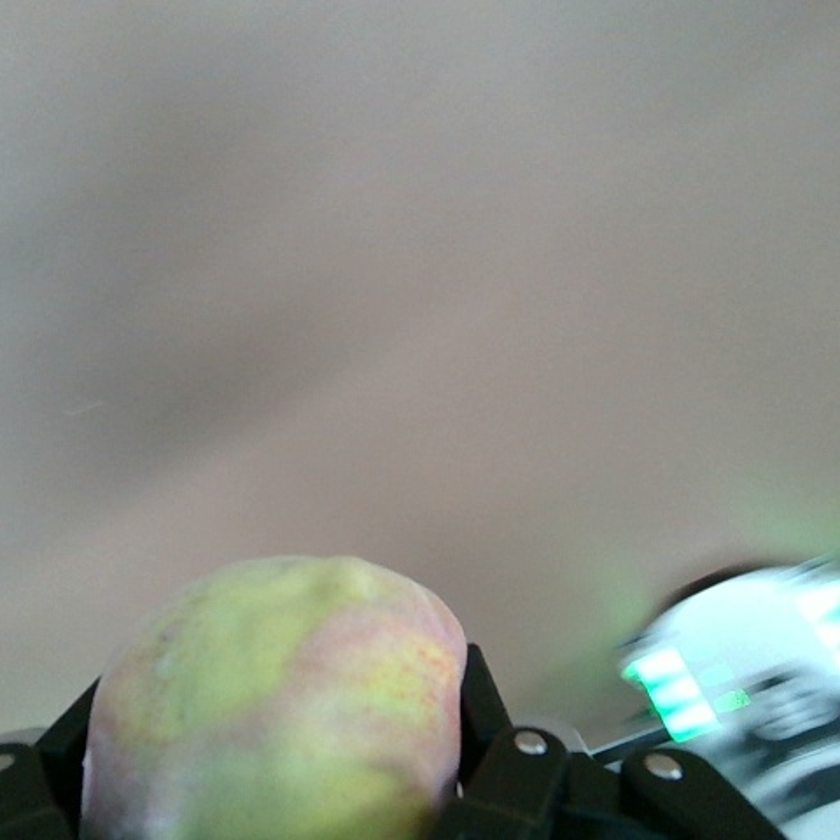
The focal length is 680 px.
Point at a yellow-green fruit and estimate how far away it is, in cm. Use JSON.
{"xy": [280, 707], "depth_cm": 10.4}
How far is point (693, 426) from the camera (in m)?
0.48
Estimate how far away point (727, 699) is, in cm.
53.7
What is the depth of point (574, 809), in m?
0.10
